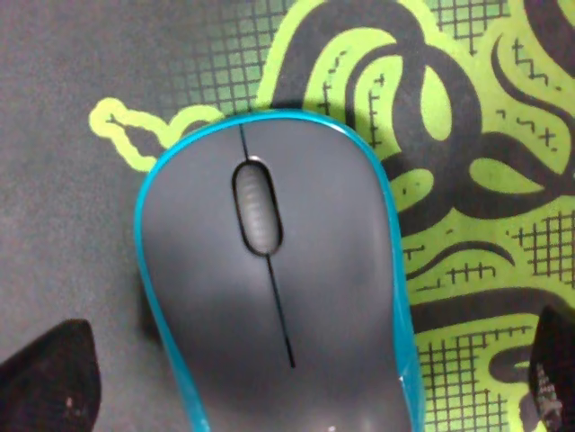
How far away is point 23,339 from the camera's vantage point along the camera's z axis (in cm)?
14.9

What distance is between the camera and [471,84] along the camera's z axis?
143mm

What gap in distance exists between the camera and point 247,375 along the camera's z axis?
13.2 cm

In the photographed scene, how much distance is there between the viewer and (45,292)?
0.480 ft

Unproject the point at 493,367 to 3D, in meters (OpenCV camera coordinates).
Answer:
(0.058, 0.043, 0.160)

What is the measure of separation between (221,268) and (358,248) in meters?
0.033

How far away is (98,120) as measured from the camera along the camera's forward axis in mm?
139

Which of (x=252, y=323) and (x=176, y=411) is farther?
(x=176, y=411)

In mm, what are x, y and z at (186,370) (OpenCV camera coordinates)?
(-26, 37, 133)

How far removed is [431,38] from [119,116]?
0.268 ft

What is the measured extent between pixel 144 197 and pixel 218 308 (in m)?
0.031

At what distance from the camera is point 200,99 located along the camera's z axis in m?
0.139

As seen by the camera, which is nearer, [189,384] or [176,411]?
[189,384]

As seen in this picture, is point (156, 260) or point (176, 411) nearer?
point (156, 260)

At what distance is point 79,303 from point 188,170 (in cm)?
5.2

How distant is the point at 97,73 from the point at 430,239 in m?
0.097

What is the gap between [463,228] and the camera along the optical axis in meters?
0.151

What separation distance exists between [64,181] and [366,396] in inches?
3.68

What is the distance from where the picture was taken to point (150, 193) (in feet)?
0.418

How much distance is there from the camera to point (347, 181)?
0.127 meters

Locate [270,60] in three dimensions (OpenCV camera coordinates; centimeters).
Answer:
(-0.5, -4.0, 13.9)
